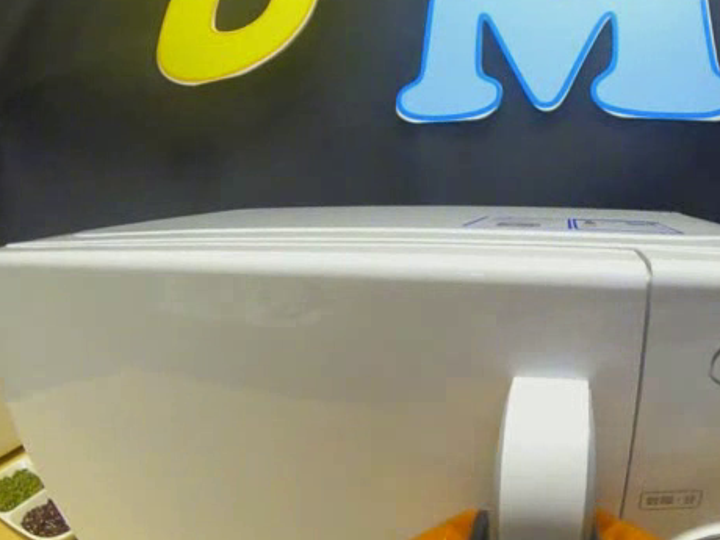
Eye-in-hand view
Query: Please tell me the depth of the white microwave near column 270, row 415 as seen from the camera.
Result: 142 mm
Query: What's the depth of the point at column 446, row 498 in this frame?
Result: 126 mm
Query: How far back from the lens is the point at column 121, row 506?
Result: 196 mm
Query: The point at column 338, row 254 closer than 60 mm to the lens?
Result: nope
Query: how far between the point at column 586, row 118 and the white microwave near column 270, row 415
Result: 449 mm
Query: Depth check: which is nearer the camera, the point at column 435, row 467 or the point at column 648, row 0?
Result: the point at column 435, row 467
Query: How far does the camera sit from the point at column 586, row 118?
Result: 450 mm
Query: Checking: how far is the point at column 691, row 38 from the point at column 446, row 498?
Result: 516 mm
